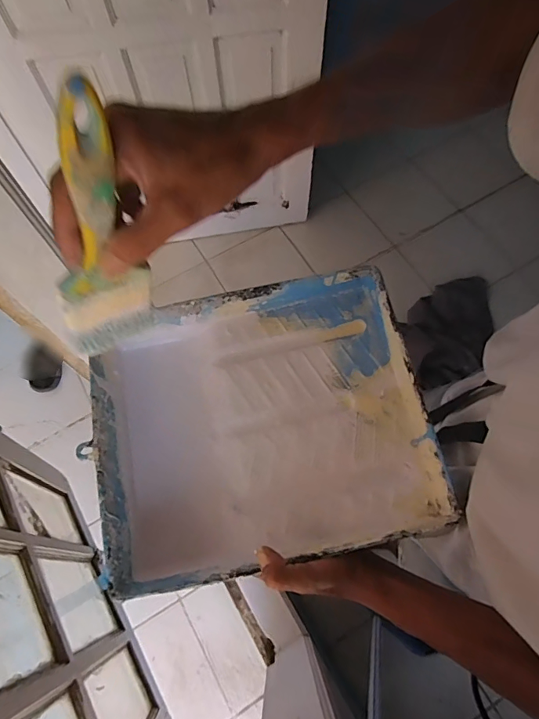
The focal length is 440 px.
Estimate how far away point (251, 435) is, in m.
0.46
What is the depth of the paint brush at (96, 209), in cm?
26.6
